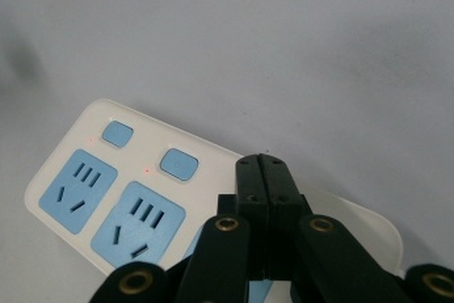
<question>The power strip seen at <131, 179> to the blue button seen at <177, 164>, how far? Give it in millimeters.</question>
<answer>23 mm</answer>
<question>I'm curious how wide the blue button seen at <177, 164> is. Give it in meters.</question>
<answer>0.011 m</answer>
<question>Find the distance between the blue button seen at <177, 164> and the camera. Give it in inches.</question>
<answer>5.1 in</answer>
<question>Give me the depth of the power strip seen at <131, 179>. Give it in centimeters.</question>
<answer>13.2 cm</answer>
